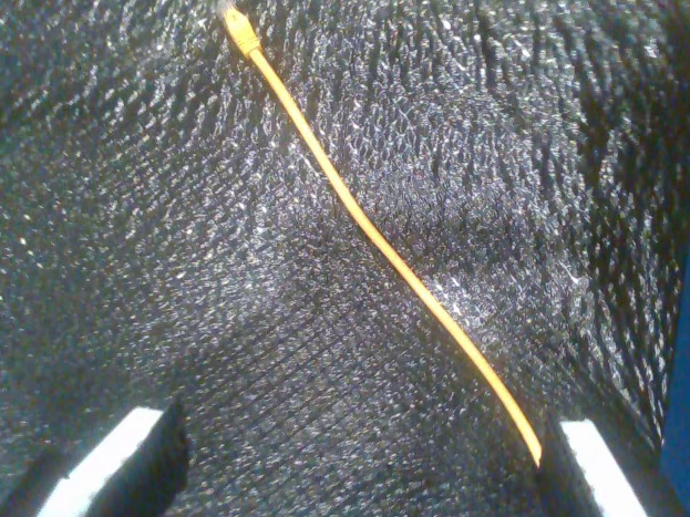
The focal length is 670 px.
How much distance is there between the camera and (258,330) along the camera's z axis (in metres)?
0.37

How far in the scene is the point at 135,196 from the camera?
382 millimetres

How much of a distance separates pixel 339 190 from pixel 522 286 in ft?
0.39

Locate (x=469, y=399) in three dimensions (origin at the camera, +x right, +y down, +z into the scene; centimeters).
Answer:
(6.8, 7.7, 37.1)

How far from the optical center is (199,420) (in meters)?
0.36

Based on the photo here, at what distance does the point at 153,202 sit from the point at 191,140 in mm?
42

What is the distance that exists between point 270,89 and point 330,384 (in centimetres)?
17.4

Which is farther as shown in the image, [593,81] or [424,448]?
[593,81]

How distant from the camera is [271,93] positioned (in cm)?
39.5

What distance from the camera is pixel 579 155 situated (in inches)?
15.46

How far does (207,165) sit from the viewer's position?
15.22 inches

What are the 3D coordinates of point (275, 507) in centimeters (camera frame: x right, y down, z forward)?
(-3.6, 13.0, 35.5)

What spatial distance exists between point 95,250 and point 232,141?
0.10 metres

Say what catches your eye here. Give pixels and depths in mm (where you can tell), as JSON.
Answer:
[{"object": "plug", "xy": [232, 18], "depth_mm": 401}, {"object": "cable", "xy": [370, 233]}]

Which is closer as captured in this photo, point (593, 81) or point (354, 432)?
point (354, 432)

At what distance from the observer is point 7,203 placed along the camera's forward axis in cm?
37.8

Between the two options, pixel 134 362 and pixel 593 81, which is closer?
pixel 134 362

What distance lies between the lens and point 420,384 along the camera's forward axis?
37.2 cm
